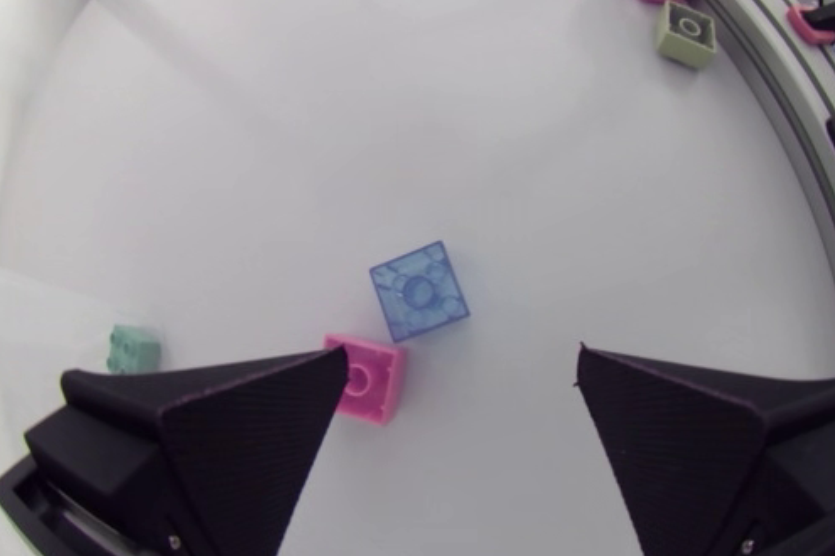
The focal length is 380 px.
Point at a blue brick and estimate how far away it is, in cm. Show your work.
Location: (422, 302)
Opposite edges: (404, 255), (432, 329)
Apparent size = √((432 − 404)² + (329 − 255)²) = 79 px
Physical size ≈ 3.1 cm
Depth = focal length × physical size ÷ apparent size = 380 × 3.1 ÷ 79 = 14.9 cm
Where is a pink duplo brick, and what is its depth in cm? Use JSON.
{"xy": [378, 361], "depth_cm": 14.6}
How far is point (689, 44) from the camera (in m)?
0.16
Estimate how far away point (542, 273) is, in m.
0.17
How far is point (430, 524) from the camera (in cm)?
14.9
